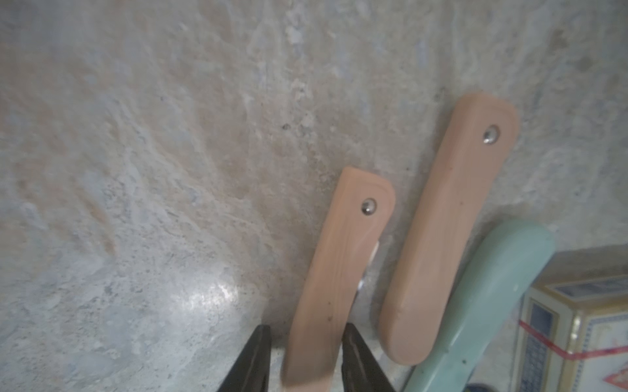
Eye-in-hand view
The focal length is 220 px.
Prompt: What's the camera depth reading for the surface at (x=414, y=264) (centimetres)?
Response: Depth: 8.5 centimeters.

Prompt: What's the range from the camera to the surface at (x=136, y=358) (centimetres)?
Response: 9.8 centimeters or so.

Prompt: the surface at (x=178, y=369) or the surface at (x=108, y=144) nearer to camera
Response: The surface at (x=108, y=144), it seems.

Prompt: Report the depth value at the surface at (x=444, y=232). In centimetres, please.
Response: Close to 8.3 centimeters.

